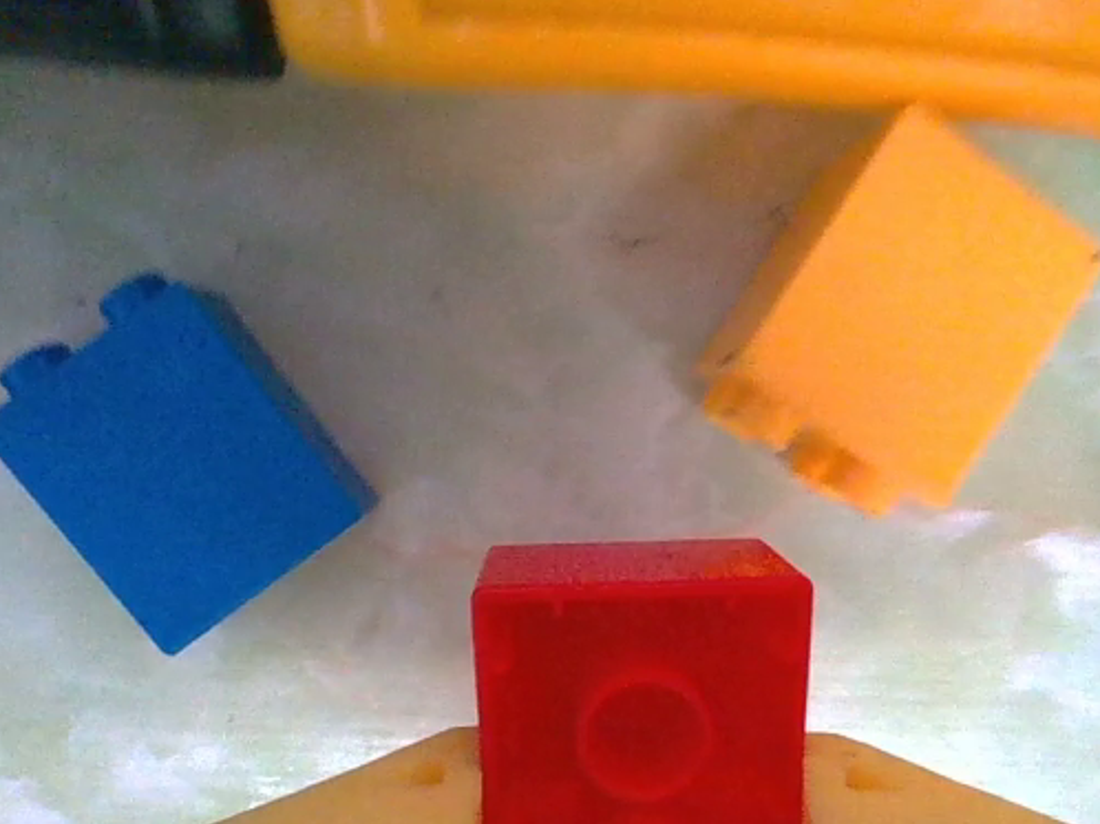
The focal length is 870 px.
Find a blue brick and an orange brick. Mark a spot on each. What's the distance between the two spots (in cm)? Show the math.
Blue brick: pixel (171, 493), depth ≈ 11.2 cm
Orange brick: pixel (900, 314), depth ≈ 10.4 cm
Gap across the image ≈ 9.4 cm
Depth gap = 11.2 - 10.4 = 0.8 cm
Total distance = √(gap across the image² + depth gap²) = √(9.4² + 0.8²) = 9.4 cm
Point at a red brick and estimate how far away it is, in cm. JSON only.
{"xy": [641, 745], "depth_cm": 7.4}
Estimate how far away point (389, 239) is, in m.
0.126
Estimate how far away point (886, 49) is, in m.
0.098
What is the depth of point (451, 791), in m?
0.075
